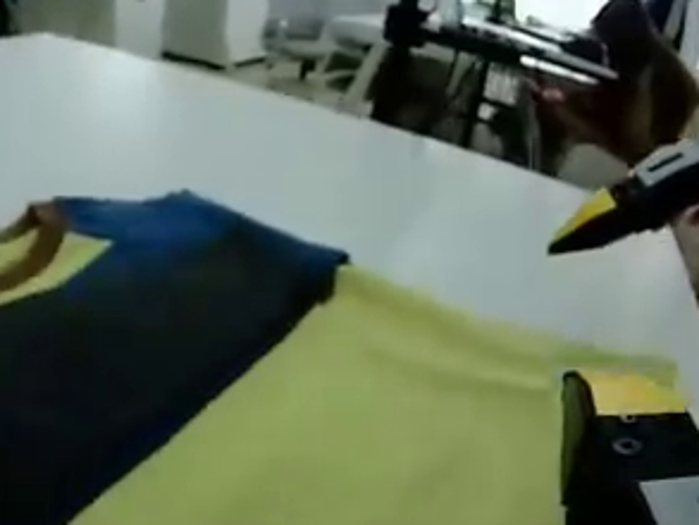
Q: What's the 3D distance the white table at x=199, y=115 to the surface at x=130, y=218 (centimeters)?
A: around 27.2 cm
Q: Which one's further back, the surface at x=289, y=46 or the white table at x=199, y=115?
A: the surface at x=289, y=46
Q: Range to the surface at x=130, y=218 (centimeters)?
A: around 32.3 cm
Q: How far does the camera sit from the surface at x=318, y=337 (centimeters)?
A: around 27.2 cm
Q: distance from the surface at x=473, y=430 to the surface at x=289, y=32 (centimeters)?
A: around 328.2 cm
